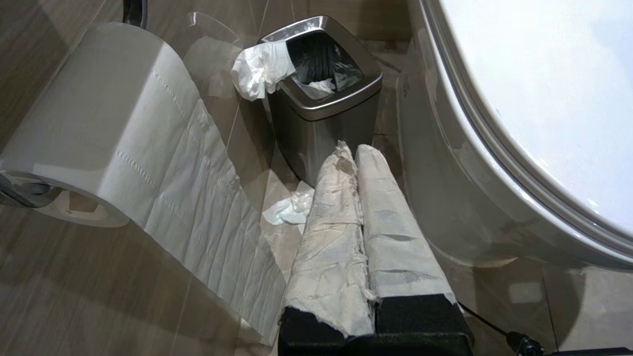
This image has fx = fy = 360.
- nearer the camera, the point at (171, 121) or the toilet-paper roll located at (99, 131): the toilet-paper roll located at (99, 131)
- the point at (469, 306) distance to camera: 67.5 centimetres
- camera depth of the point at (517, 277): 69.3 centimetres
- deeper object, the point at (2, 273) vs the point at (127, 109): the point at (2, 273)
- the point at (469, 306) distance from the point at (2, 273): 69.2 centimetres
